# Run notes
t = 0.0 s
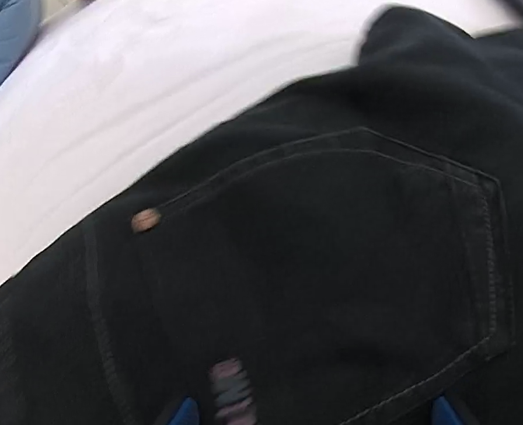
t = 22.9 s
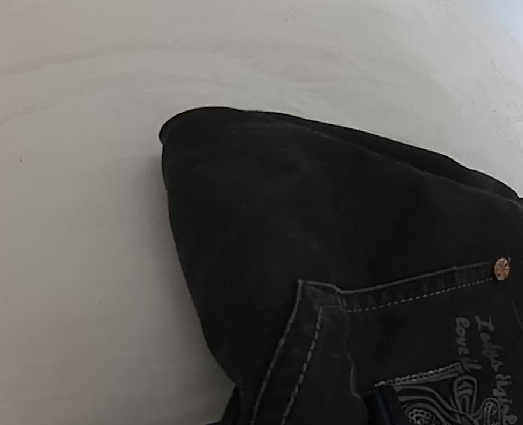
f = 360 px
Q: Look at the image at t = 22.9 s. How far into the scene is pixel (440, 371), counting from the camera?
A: The depth is 11.4 cm.
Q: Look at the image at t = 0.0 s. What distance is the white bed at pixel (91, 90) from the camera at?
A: About 33.4 cm from the camera.
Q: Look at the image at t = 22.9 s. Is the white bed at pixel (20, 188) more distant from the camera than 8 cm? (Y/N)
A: Y.
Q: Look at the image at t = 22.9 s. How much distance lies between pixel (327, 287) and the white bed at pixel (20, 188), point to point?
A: Just about 13.4 cm.
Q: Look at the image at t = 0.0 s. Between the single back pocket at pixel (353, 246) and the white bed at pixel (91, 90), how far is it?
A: Approximately 32.9 cm.
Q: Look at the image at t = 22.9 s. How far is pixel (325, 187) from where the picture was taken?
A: The depth is 13.5 cm.
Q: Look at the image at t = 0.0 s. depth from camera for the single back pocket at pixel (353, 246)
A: Looks like 13.4 cm.
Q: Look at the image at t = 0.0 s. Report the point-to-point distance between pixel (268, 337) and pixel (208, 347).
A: Somewhere around 2.3 cm.
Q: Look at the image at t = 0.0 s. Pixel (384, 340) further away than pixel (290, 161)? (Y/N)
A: N.
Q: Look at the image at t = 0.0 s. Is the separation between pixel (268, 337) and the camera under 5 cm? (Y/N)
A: N.
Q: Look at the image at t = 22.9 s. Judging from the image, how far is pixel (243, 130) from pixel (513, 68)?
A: It comes to 44.3 cm.
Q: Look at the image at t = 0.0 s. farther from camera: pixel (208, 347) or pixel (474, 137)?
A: I'd go with pixel (474, 137).
